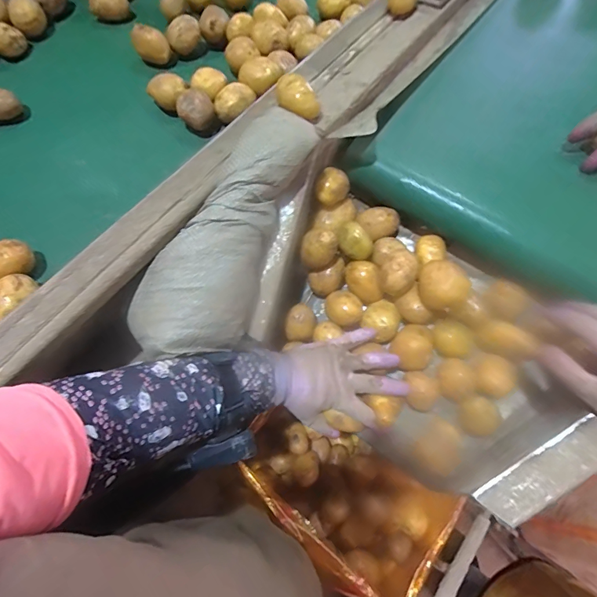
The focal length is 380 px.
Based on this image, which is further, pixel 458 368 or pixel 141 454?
pixel 458 368

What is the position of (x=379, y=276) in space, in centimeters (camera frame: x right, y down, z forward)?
(9.9, -2.7, 46.1)

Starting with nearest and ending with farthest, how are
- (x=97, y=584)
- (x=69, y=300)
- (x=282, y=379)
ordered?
(x=97, y=584) → (x=69, y=300) → (x=282, y=379)

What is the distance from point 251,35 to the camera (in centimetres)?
53.9

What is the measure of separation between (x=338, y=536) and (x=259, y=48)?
71.7cm

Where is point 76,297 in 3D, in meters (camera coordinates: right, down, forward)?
(-0.201, -0.001, 0.342)

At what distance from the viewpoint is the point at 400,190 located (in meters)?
0.476

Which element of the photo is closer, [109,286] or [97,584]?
[97,584]

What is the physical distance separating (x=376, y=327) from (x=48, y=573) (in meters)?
0.380

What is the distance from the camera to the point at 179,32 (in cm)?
54.2

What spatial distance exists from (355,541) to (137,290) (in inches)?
18.61

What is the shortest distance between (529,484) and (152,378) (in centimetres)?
34.8

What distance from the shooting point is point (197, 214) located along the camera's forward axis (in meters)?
0.388

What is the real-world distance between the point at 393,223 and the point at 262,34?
333 mm

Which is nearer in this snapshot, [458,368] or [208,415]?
[208,415]

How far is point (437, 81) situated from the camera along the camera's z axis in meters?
0.536

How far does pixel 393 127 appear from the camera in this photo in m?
0.495

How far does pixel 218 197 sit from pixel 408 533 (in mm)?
545

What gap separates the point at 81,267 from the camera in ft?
1.165

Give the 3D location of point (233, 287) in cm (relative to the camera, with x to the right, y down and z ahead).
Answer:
(-6.4, -1.1, 37.6)

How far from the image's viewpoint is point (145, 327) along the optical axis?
37.1 centimetres

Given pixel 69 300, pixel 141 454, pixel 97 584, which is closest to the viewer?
pixel 97 584

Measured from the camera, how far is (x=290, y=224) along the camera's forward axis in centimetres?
43.3
